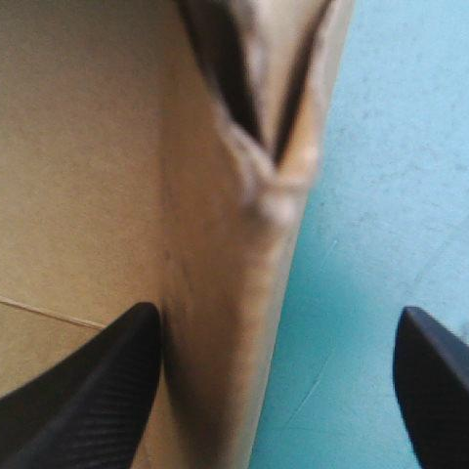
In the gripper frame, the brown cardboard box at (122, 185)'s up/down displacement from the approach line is 7 millimetres up.
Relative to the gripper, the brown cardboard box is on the left.
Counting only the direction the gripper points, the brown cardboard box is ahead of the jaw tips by 105 millimetres.
